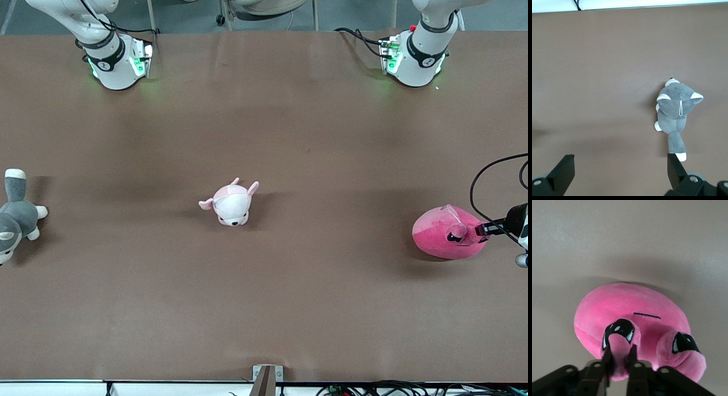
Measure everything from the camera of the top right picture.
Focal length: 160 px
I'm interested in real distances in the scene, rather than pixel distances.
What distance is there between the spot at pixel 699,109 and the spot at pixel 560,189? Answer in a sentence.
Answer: The spot at pixel 699,109 and the spot at pixel 560,189 sit about 59.9 centimetres from each other.
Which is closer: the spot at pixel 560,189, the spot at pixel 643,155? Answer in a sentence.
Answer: For the spot at pixel 560,189 versus the spot at pixel 643,155, closer to the camera is the spot at pixel 560,189.
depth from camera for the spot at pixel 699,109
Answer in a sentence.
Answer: Measured from the camera, the spot at pixel 699,109 is 62.0 centimetres away.
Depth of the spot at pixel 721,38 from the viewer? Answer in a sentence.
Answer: The spot at pixel 721,38 appears at a camera distance of 62.1 centimetres.
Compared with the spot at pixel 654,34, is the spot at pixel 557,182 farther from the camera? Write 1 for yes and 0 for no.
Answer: 0
